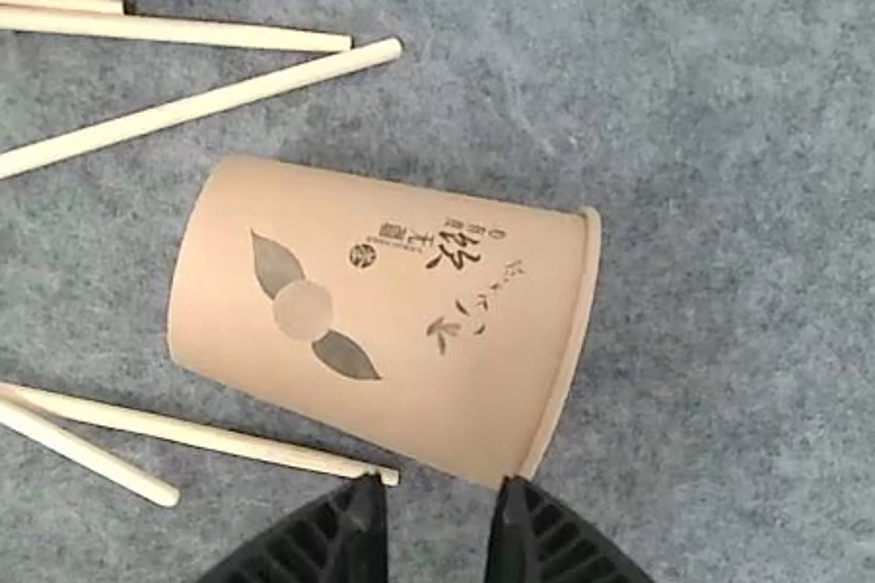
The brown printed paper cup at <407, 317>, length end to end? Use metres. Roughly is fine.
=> ~0.09 m.
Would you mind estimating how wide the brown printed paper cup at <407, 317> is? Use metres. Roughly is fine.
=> ~0.06 m.
